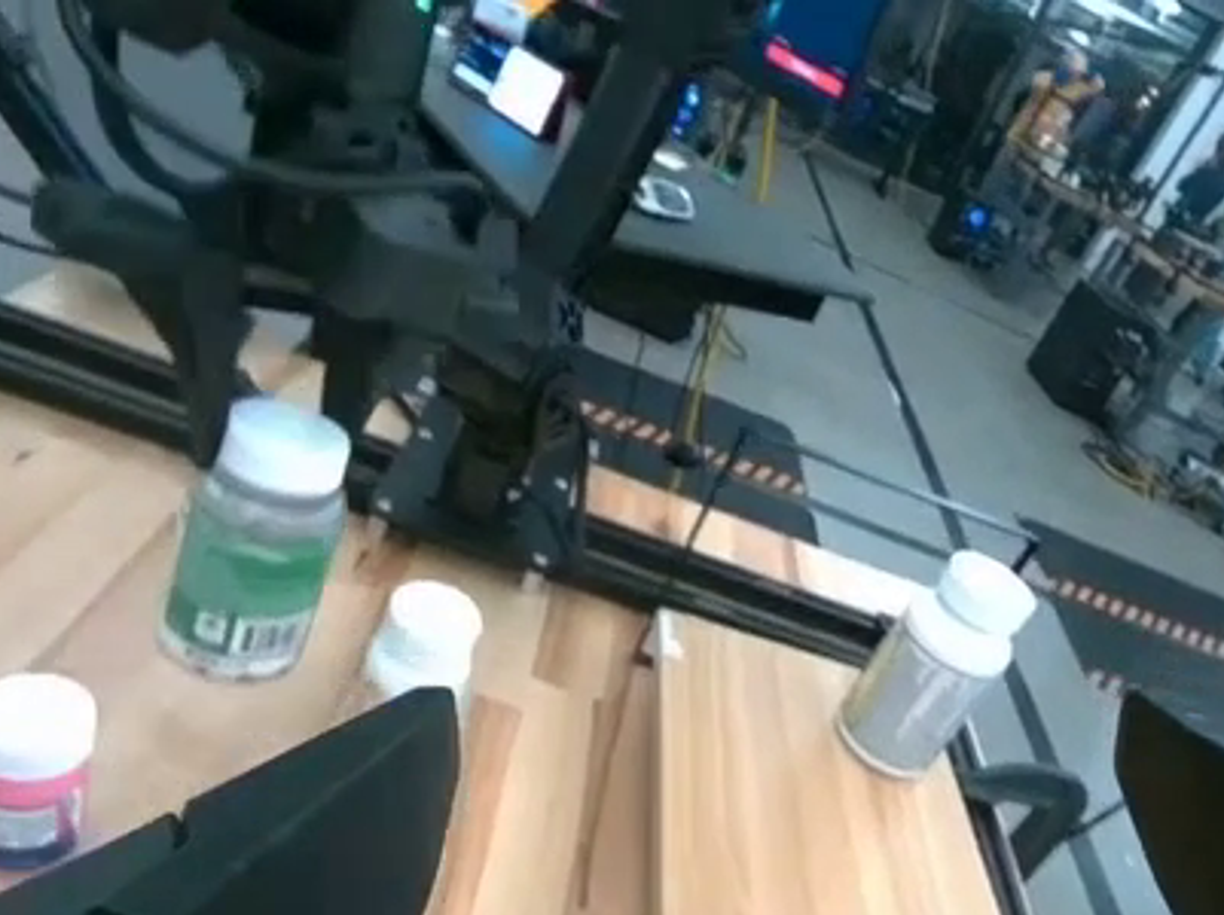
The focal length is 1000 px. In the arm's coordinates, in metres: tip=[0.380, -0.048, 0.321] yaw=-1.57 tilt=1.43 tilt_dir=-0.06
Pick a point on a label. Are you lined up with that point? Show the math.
Label: pixel (248, 577)
Going straight down, the gripper lands: below the picture
Gap right in the picture: about -0.129 m
Gap up in the picture: about 0.263 m
Picture right, in the arm's axes = (cos(yaw), sin(yaw)) = (cos(-1.57), sin(-1.57)) = (0.001, -1.000)
Picture up, in the arm's axes = (-sin(yaw), cos(yaw)) = (1.000, 0.001)
Move = gap right * picture right + gap up * picture up = -0.129 * (0.001, -1.000) + 0.263 * (1.000, 0.001) = (0.263, 0.129) m
Target = tip + move = (0.380, -0.048) + (0.263, 0.129) = (0.643, 0.081) m
Distance to move = sqrt(0.263^2 + 0.129^2) = 0.293 m
Lined up (within 0.02 m)? 0.293 >= 0.02, so no
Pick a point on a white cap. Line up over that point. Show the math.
White cap: pixel (32, 712)
Going straight down, the gripper lands: below the picture
Gap right in the picture: about -0.175 m
Gap up in the picture: about 0.200 m
Picture right, in the arm's axes = (cos(yaw), sin(yaw)) = (cos(-1.57), sin(-1.57)) = (0.001, -1.000)
Picture up, in the arm's axes = (-sin(yaw), cos(yaw)) = (1.000, 0.001)
Move = gap right * picture right + gap up * picture up = -0.175 * (0.001, -1.000) + 0.200 * (1.000, 0.001) = (0.200, 0.175) m
Target = tip + move = (0.380, -0.048) + (0.200, 0.175) = (0.580, 0.127) m
Distance to move = sqrt(0.200^2 + 0.175^2) = 0.266 m
Lined up to begin with (within 0.02 m)? 0.266 >= 0.02, so no
